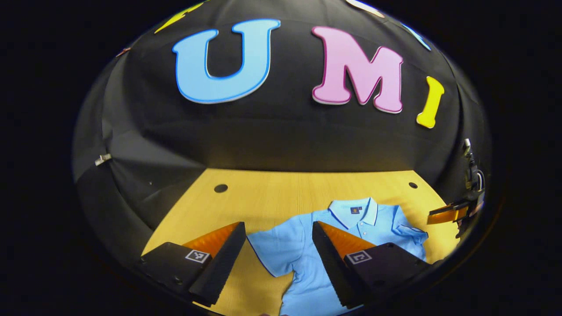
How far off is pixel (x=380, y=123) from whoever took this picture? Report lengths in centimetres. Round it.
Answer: Around 37 centimetres.
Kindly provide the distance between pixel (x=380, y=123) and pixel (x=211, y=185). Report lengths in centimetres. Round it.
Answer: Around 65 centimetres.
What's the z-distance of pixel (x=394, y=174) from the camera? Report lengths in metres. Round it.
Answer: Around 0.52 metres.
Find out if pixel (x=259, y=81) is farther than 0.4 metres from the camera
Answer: No.
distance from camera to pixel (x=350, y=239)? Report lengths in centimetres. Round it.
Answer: Around 9 centimetres.
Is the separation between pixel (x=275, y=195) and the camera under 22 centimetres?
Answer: No.
